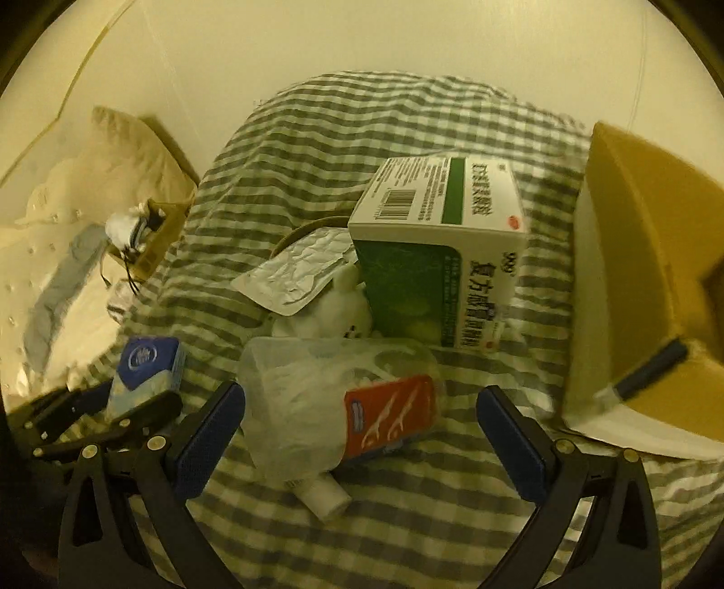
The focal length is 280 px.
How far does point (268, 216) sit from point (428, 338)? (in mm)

180

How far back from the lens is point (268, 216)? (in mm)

241

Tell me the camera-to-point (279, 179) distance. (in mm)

240

